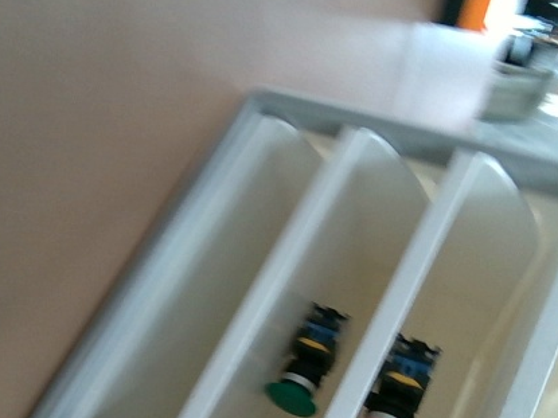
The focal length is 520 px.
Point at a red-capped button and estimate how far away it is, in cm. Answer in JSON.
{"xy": [393, 409], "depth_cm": 30.9}
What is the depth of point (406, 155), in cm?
31.6
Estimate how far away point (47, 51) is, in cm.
21.6
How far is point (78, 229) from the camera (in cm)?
27.5
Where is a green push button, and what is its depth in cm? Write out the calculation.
Location: (320, 356)
Edges: (285, 412), (325, 308)
Size in pixels = √((325 − 285)² + (412 − 308)²) = 111 px
Real size ≈ 8.0 cm
Depth = focal length × real size / size in pixels = 520 × 8.0 / 111 = 37.5 cm
